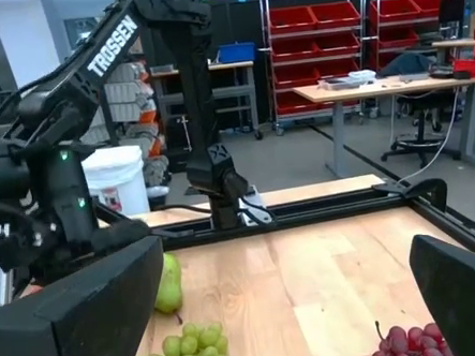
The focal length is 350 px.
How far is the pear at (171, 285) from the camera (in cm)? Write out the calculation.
Real span ≈ 7.8 cm
Opposite edges: (167, 313), (176, 257)
Apparent span = √((176 - 167)² + (313 - 257)²) = 57 px
Depth = focal length · real span / apparent span = 350 · 7.8 / 57 = 47.9 cm
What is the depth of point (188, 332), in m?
0.38
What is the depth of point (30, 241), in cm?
34.5
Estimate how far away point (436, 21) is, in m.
4.28
